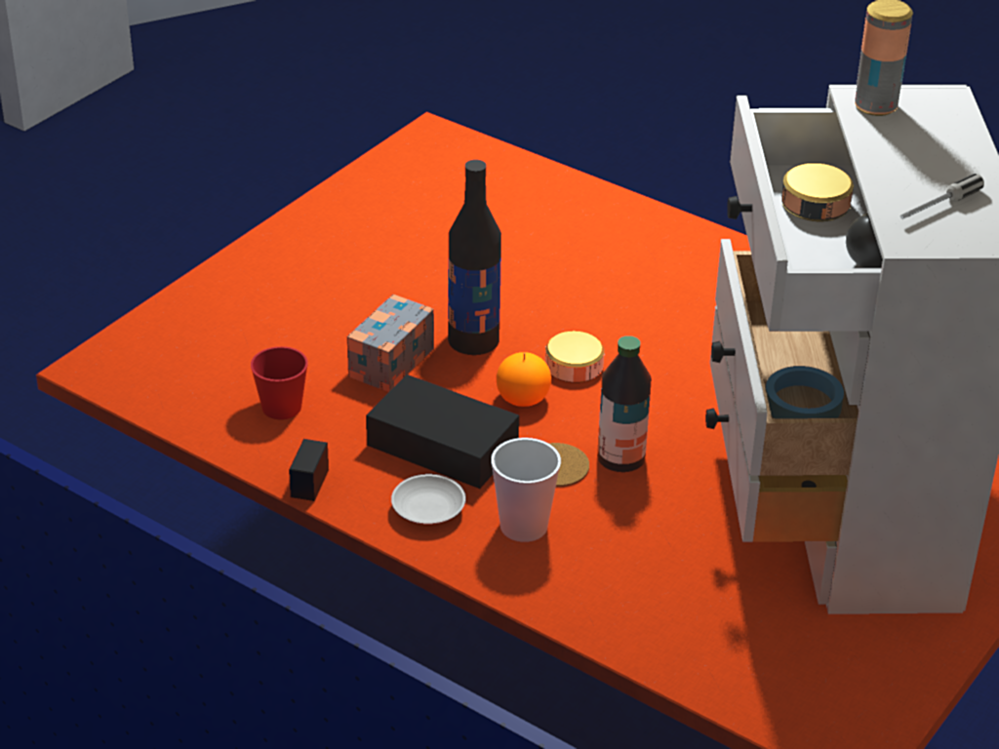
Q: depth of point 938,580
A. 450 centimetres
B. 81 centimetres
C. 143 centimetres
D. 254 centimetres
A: D
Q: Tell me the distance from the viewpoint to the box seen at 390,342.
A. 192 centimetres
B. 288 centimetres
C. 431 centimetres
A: B
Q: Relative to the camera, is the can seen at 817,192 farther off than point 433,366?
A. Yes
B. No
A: B
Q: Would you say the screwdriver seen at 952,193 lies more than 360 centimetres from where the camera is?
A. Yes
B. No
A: B
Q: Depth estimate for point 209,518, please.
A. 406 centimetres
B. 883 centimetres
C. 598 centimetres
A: A
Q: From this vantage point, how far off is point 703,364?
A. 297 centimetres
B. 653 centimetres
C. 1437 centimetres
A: A
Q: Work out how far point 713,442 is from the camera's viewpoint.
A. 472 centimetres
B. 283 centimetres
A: B
